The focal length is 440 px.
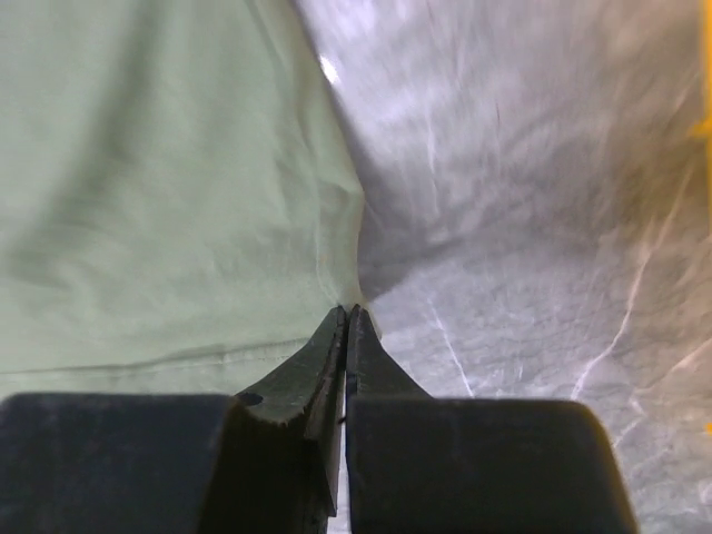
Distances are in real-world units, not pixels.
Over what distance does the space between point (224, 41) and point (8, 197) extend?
0.13 m

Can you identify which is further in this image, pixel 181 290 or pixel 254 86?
pixel 181 290

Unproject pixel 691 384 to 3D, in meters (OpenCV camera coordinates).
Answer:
(0.141, 0.052, 0.187)

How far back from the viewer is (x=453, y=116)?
0.536 feet

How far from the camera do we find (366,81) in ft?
0.54

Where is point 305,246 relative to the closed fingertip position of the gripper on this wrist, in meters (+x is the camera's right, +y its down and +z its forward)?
(-0.021, -0.026, 0.042)

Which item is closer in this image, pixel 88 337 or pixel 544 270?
pixel 544 270

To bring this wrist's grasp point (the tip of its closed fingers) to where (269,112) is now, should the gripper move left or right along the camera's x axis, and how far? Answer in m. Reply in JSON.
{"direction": "left", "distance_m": 0.032}

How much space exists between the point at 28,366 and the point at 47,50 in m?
0.17

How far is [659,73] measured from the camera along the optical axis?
146 mm

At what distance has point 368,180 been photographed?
7.04 inches

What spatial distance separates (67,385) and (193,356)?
8.9 centimetres

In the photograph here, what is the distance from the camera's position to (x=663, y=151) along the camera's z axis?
0.15 m

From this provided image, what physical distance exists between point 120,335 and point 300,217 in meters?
0.12

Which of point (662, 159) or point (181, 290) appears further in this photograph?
point (181, 290)

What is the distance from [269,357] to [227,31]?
5.68 inches

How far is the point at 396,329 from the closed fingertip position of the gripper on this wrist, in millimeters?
59

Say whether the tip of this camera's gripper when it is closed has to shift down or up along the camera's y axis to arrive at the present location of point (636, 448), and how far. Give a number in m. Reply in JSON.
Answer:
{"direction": "down", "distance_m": 0.069}

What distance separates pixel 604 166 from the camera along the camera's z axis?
0.16m

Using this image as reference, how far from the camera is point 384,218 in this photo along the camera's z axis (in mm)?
184

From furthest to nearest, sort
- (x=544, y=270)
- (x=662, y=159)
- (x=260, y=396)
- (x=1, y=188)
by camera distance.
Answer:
(x=1, y=188) > (x=544, y=270) > (x=662, y=159) > (x=260, y=396)

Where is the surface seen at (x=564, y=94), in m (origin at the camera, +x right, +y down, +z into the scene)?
(0.071, -0.061, 0.154)

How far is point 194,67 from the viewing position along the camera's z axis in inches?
6.72

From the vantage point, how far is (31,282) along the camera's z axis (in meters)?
0.22

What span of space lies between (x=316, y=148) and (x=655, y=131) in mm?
124

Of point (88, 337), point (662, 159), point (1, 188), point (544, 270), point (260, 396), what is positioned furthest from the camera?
point (88, 337)

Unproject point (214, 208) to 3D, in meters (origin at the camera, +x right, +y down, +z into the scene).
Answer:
(-0.066, -0.025, 0.192)
